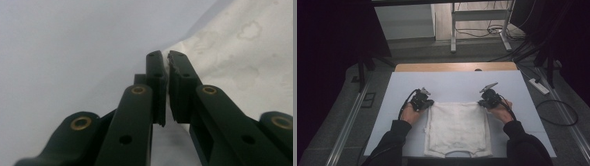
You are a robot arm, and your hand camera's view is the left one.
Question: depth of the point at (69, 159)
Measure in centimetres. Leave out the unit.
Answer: 4.9

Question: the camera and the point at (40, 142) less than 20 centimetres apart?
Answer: yes

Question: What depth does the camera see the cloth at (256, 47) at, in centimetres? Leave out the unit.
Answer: 10.5

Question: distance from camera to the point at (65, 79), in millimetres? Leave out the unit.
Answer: 129

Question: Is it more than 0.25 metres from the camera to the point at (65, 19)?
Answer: no

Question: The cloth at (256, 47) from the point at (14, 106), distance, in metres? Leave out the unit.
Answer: 0.172

